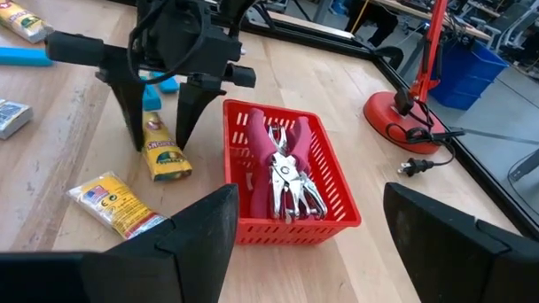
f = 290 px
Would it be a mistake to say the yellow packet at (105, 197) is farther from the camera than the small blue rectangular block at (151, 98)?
yes
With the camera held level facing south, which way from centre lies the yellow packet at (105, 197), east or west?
east
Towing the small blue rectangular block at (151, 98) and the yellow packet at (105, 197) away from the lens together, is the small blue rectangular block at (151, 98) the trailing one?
no
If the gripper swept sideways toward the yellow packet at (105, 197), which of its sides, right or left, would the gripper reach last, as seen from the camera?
left
